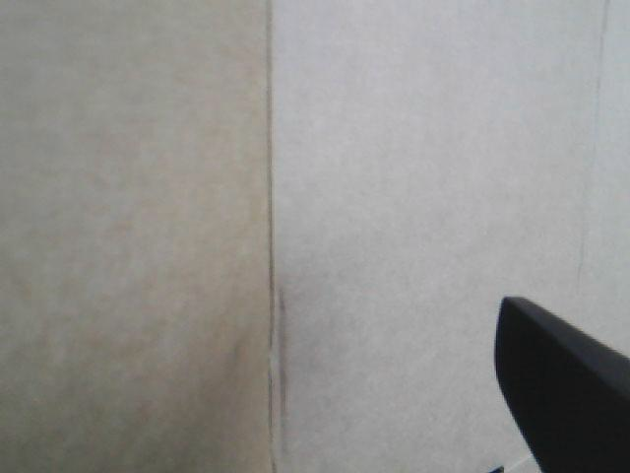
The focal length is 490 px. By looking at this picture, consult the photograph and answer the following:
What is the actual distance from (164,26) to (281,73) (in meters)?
0.034

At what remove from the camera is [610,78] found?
0.767 ft

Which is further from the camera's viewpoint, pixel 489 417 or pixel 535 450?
pixel 489 417

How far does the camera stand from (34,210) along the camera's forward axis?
0.111m

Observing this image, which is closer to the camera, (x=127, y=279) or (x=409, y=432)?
(x=127, y=279)

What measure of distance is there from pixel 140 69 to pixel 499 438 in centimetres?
21.6

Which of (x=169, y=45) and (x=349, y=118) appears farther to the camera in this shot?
(x=349, y=118)

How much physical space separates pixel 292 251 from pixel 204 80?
0.056m

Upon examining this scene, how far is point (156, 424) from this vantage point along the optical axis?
130 millimetres

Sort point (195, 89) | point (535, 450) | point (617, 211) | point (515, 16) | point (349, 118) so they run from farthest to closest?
point (617, 211) > point (515, 16) > point (349, 118) > point (195, 89) > point (535, 450)

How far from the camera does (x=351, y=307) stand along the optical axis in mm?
166

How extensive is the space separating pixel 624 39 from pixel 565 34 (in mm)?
51

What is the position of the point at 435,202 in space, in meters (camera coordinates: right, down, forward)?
(0.046, -0.004, 0.181)

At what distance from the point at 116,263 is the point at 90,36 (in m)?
0.054

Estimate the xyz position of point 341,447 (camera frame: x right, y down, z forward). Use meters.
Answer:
(0.011, 0.083, 0.173)

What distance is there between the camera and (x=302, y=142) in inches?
5.77

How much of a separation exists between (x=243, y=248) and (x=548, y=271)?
158mm

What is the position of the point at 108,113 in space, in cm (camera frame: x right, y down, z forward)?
(-4.8, -2.3, 11.7)

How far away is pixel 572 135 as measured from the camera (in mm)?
223

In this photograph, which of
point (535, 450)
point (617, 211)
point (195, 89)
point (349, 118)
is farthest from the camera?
point (617, 211)

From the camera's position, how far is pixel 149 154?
123mm

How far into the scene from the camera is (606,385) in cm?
7.9

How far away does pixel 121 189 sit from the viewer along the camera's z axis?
12.0 cm
